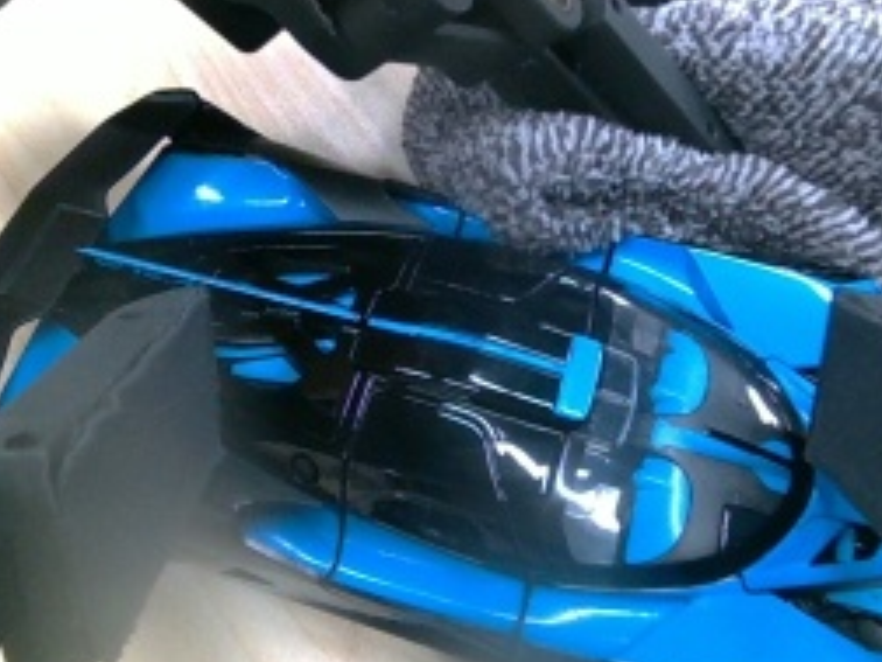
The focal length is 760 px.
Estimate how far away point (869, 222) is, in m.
0.118
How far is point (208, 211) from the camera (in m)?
0.123
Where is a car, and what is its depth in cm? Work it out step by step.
Pixel: (523, 485)
Edges: (432, 632), (536, 254)
Apparent size = √((536 - 432)² + (632 - 254)²) = 392 px
Physical size ≈ 5.3 cm
Distance from the camera = focal length × physical size / apparent size = 760 × 5.3 / 392 = 10.3 cm
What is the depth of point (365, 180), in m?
0.125
